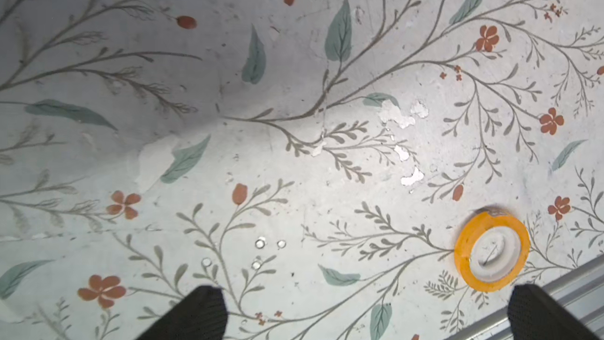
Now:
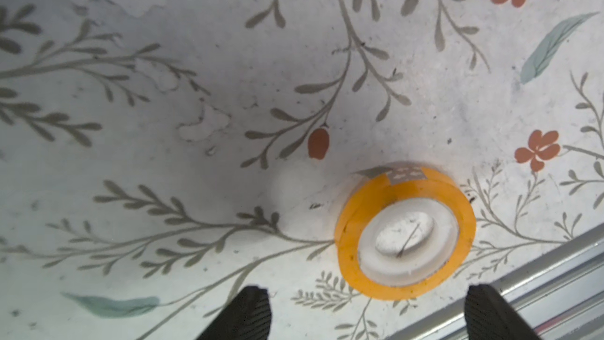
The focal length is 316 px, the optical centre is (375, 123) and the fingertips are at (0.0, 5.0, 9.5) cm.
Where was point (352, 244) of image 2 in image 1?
[467, 251]
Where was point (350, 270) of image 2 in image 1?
[464, 267]
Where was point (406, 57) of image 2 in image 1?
[502, 153]
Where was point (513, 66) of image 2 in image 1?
[549, 162]
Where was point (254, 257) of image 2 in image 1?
[413, 255]
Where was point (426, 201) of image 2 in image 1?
[506, 230]
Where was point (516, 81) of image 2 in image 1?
[550, 169]
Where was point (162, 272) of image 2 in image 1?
[367, 258]
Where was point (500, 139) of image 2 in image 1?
[541, 199]
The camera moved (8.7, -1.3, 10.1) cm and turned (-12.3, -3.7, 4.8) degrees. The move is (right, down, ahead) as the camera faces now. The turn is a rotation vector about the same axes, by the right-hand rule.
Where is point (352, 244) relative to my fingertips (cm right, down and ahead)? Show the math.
Match in image 1: (467, 251)
Lens distortion: small
With the camera's turn undone = (467, 251) rotated by (12.3, 3.7, -4.8) degrees = (491, 171)
Parallax in x = 491 - 352 = 139 px
Pixels from centre = 491 - 375 = 116 px
Depth = (focal length * move right - pixels from centre * move ahead) / parallax = (316 * 8.7 - 116 * 10.1) / 139 = (2749.2 - 1171.6) / 139 = 1577.6 / 139 = 11.3 cm
Right of the camera ≈ -0.8 cm
Down from the camera ≈ 4.1 cm
From the fingertips = (right, down, depth) - fingertips = (-0.8, 4.1, 11.3) - (0.0, 5.0, 9.5) = (-0.8, -0.9, 1.8) cm
Between the fingers? no
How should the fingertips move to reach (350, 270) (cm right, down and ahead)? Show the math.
Match in image 1: (464, 267)
Lens distortion: small
With the camera's turn undone = (464, 267) rotated by (12.3, 3.7, -4.8) degrees = (488, 185)
Parallax in x = 488 - 350 = 138 px
Pixels from centre = 488 - 375 = 113 px
Depth = (focal length * move right - pixels from centre * move ahead) / parallax = (316 * 8.7 - 113 * 10.1) / 138 = (2749.2 - 1141.3) / 138 = 1607.9 / 138 = 11.7 cm
Right of the camera ≈ -0.9 cm
Down from the camera ≈ 5.1 cm
From the fingertips = (right, down, depth) - fingertips = (-0.9, 5.1, 11.7) - (0.0, 5.0, 9.5) = (-0.9, 0.1, 2.2) cm
Between the fingers? no
